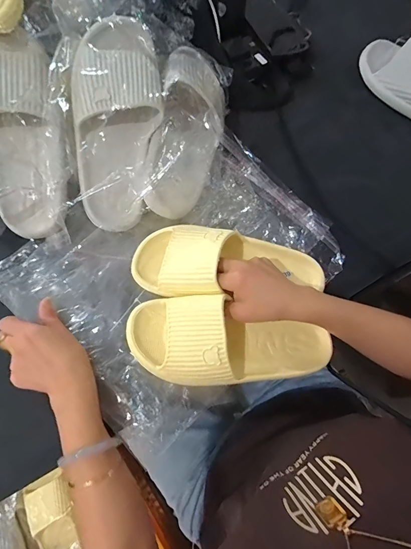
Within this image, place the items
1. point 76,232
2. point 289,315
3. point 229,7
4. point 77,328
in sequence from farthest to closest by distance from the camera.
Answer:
point 229,7, point 76,232, point 77,328, point 289,315

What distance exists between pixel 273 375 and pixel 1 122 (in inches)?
18.29

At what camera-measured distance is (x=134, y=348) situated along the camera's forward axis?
15.52 inches

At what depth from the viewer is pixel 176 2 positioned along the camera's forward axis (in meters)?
0.53

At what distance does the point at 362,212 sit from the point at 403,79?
218mm

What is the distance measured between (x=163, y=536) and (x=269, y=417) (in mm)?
456

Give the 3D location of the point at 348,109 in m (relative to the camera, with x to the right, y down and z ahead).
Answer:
(0.251, -0.290, 0.573)

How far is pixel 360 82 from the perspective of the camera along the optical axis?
0.58m

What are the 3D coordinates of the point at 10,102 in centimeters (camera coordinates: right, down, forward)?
(-24.4, -21.5, 41.0)

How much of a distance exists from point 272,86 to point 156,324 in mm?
443

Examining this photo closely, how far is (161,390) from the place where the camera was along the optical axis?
15.98 inches

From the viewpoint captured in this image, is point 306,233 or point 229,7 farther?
point 229,7

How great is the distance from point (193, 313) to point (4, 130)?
340mm

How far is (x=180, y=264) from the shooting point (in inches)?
15.73

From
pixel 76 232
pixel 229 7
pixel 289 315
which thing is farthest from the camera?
pixel 229 7

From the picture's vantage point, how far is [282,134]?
554 millimetres

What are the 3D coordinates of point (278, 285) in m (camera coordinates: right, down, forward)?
(0.084, 0.013, 0.376)

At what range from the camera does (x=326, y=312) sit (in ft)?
1.22

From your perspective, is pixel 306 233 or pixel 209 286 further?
pixel 306 233

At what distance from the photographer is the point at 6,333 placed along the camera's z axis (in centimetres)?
37.2

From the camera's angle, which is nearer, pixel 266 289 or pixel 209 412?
pixel 266 289

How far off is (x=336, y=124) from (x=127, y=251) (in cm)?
42.9

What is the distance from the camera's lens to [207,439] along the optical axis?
0.61m
